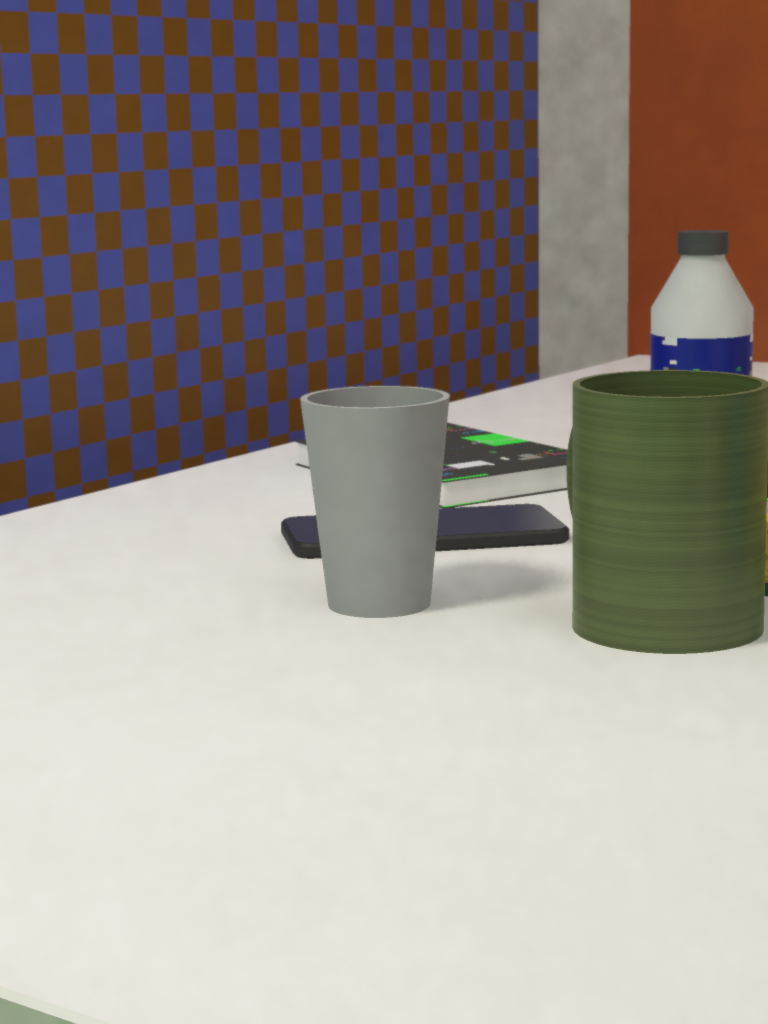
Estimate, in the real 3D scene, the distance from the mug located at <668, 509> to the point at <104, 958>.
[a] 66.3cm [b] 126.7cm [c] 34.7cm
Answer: [c] 34.7cm
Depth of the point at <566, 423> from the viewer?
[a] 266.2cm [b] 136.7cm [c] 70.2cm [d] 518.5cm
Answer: [b] 136.7cm
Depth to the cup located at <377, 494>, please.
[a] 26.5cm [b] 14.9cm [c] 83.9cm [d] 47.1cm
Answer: [c] 83.9cm
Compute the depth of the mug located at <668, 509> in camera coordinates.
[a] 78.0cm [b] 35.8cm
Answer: [a] 78.0cm
